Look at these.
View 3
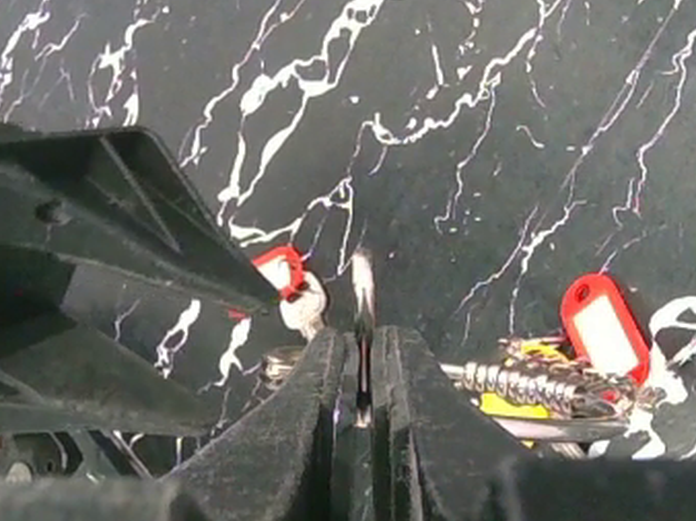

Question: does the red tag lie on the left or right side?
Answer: right

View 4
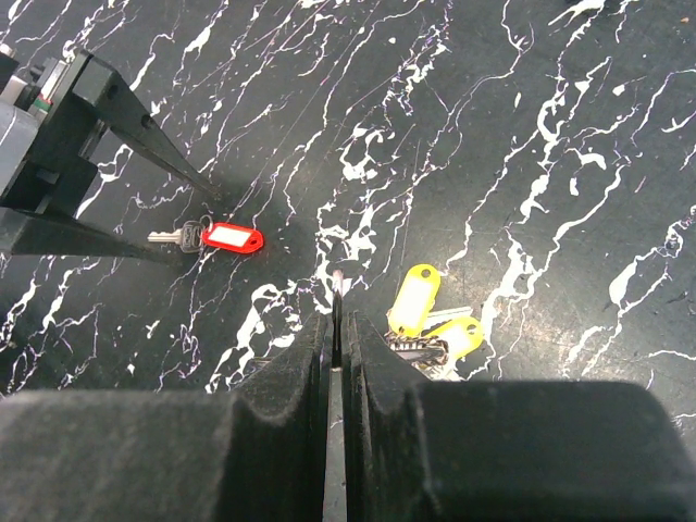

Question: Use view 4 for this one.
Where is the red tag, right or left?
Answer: left

